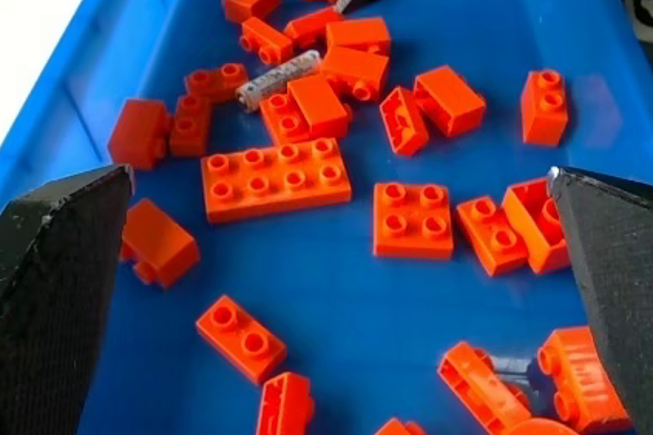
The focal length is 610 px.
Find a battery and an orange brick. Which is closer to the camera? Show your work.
Battery: at (306, 64), depth ≈ 29.6 cm
Orange brick: at (227, 326), depth ≈ 20.8 cm
Depths: 20.8 < 29.6
Closer to the camera: orange brick
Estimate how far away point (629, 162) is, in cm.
21.9
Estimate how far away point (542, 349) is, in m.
0.201
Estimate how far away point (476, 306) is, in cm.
22.2
